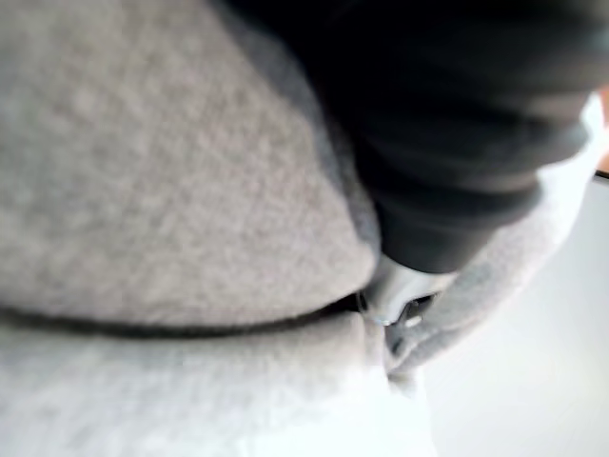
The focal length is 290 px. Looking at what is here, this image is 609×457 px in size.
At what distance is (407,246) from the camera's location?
74 mm

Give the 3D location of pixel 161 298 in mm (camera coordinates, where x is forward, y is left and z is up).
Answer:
(66, 35, -14)

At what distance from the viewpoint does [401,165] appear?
0.209 ft

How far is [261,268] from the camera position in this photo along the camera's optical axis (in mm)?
71

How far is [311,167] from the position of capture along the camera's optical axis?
0.215ft

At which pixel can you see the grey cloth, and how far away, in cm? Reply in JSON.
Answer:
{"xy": [144, 171], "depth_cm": 5.4}

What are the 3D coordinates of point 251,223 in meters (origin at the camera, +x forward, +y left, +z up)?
(0.066, 0.014, 0.003)

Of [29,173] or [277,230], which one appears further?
[277,230]

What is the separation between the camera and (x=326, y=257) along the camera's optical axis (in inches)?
2.90

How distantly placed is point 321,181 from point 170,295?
0.04m

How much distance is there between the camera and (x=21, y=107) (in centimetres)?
4.4

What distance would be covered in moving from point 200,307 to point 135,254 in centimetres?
1.9

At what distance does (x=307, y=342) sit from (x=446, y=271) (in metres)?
0.04

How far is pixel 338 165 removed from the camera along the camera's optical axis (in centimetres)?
6.9

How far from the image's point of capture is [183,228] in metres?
0.06

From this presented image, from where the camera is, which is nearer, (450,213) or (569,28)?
(569,28)
